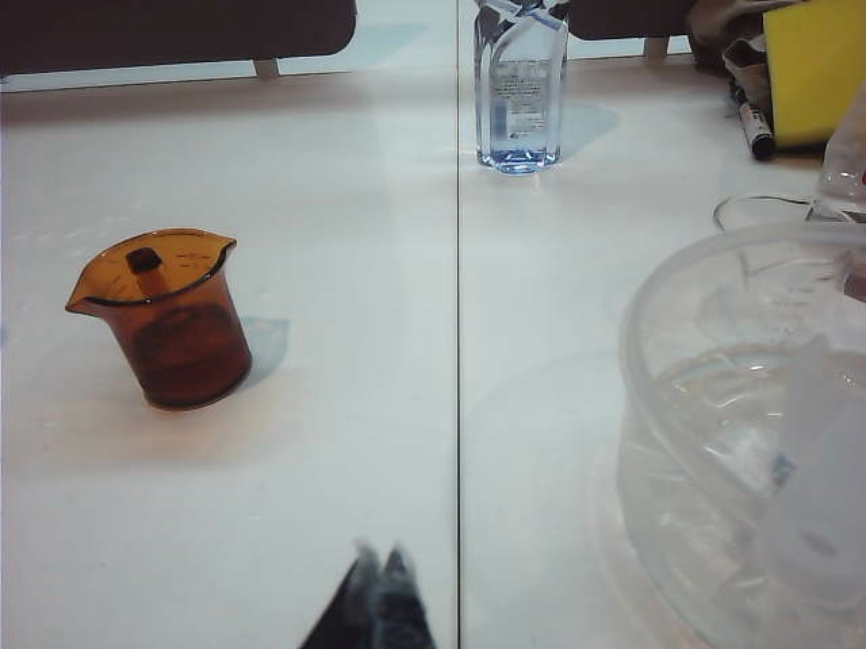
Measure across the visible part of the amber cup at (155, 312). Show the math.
True size ≈ 8.0 cm
Edges: (145, 233), (169, 410)
Size in the image = √((169 − 145)² + (410 − 233)²) = 179 px
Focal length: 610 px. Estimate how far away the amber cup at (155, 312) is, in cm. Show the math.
Distance = focal length × true size / size in the image = 610 × 8.0 / 179 = 27.3 cm
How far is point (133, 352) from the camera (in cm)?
25.6
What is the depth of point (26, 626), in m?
0.204
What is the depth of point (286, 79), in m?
0.638
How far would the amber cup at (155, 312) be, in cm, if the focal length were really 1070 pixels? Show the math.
Distance = focal length × true size / size in the image = 1070 × 8.0 / 179 = 47.8 cm
